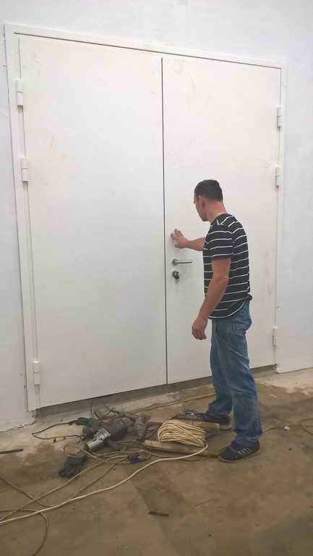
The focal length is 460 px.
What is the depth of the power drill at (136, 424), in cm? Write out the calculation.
Endpoints: (118, 416), (149, 416)
True span: about 21.3 cm
Span in the image = 149 - 118 = 31 px
Distance = focal length * true span / span in the image = 460 * 21.3 / 31 = 316.1 cm
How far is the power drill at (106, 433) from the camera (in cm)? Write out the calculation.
Endpoints: (89, 451), (124, 421)
True span: about 30.9 cm
Span in the image = sqrt((124 - 89)^2 + (451 - 421)^2) = 46 px
Distance = focal length * true span / span in the image = 460 * 30.9 / 46 = 309.0 cm
